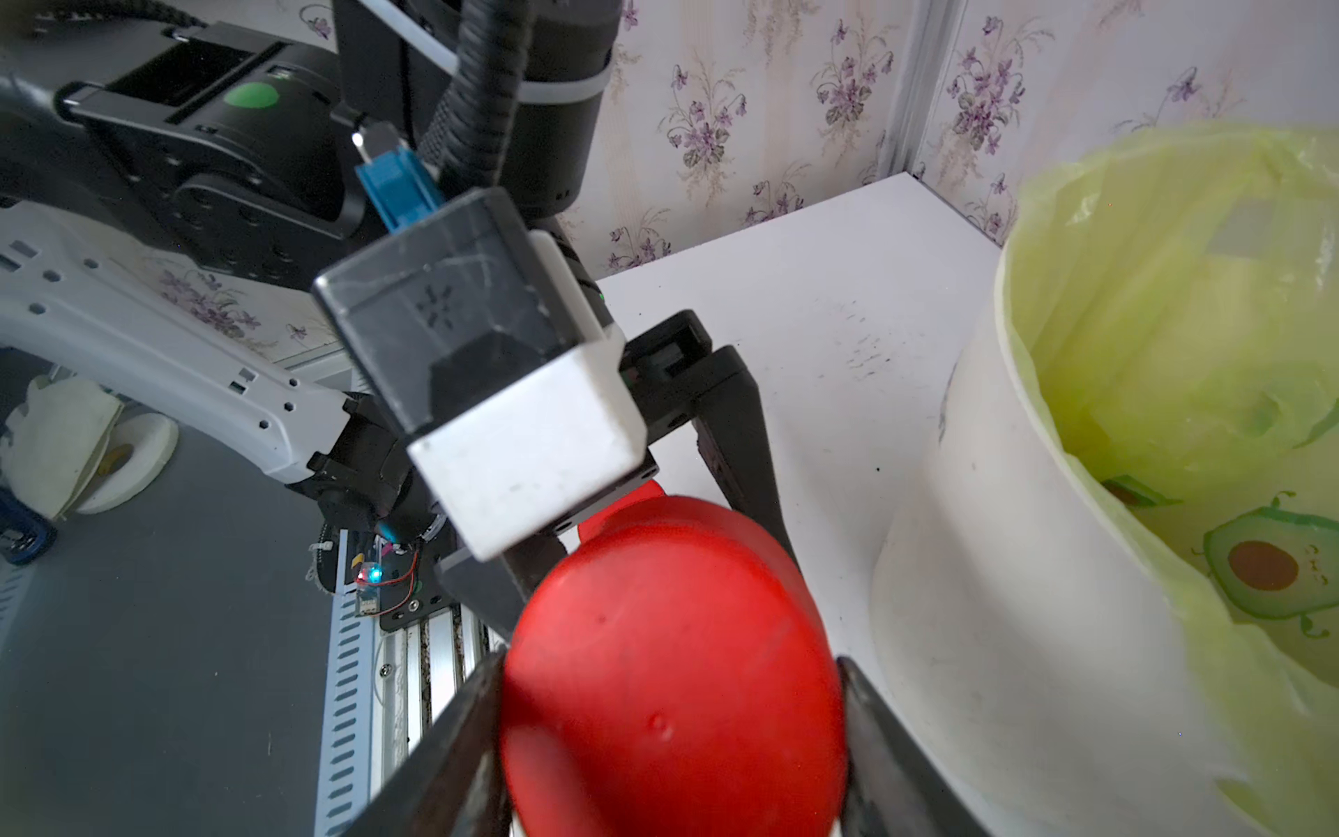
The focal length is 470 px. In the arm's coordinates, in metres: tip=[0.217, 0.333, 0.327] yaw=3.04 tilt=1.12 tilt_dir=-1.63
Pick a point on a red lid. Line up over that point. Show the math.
Red lid: pixel (671, 690)
Where the gripper would land: (677, 683)
Gap right in the image ≈ 0.000 m
Gap up in the image ≈ -0.004 m
Image right, in the arm's axes = (cos(yaw), sin(yaw)) = (cos(3.04), sin(3.04)) = (-0.995, 0.101)
Image up, in the arm's axes = (-sin(yaw), cos(yaw)) = (-0.101, -0.995)
Move = gap right × image right + gap up × image up = 0.000 × (-0.995, 0.101) + (-0.004) × (-0.101, -0.995) = (0.000, 0.004) m
New position = tip + move = (0.217, 0.333) + (0.000, 0.004) = (0.217, 0.337) m
Distance to move = √(0.000² + 0.004²) = 0.004 m
Lined up to begin with (within 0.02 m)? 0.004 < 0.02, so yes
